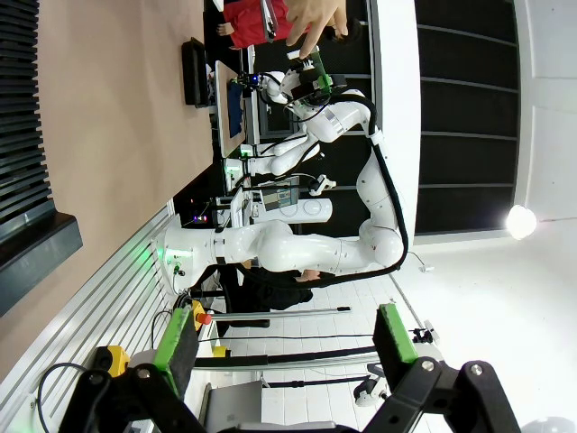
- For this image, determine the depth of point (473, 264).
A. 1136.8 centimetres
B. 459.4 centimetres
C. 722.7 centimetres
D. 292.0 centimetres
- B
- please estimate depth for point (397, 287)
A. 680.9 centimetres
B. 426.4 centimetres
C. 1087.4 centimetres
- B
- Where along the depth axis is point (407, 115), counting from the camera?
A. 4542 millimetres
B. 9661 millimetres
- A
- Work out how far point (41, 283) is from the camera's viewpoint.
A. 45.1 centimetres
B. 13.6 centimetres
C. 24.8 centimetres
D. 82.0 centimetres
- C
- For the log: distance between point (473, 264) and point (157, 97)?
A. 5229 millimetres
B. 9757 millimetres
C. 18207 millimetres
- A
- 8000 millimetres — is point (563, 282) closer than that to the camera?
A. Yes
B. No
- A
